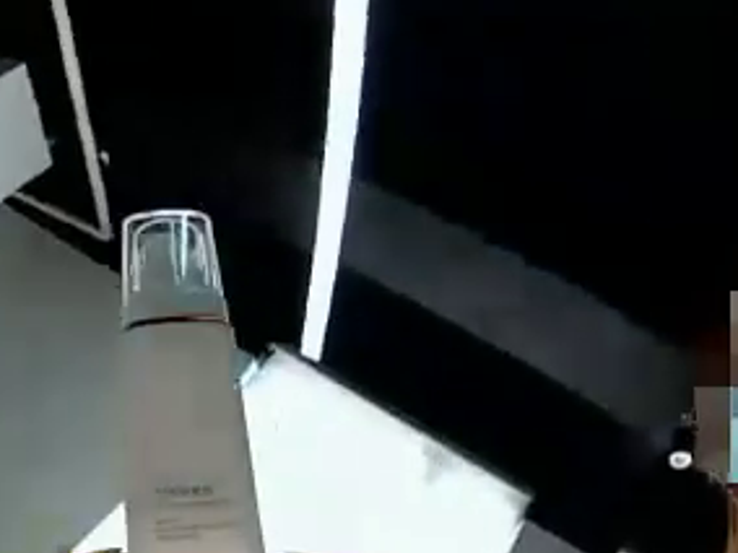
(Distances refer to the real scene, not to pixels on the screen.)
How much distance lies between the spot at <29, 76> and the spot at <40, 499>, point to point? About 2410mm.
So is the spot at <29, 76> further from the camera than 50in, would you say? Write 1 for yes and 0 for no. 1
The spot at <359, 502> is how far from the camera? 2619mm.
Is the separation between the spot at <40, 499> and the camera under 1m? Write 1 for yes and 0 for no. 0
